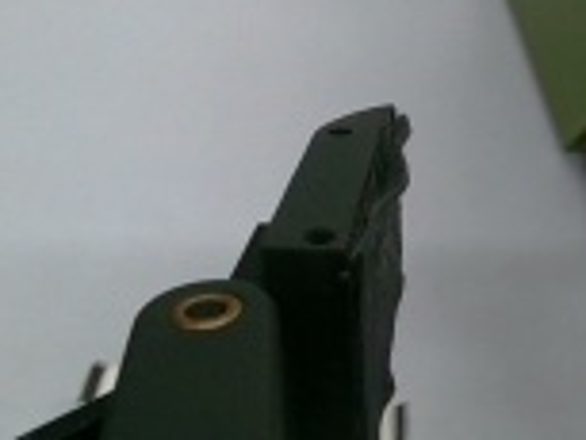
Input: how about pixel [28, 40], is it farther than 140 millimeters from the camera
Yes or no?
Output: yes
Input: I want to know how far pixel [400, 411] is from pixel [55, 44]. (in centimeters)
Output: about 16.0 centimeters
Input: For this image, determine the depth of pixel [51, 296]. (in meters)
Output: about 0.213 meters
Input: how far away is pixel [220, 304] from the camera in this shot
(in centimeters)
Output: about 7.7 centimeters
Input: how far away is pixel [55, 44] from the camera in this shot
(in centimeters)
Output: about 27.2 centimeters
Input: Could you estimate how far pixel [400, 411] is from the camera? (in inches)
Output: about 7.5 inches
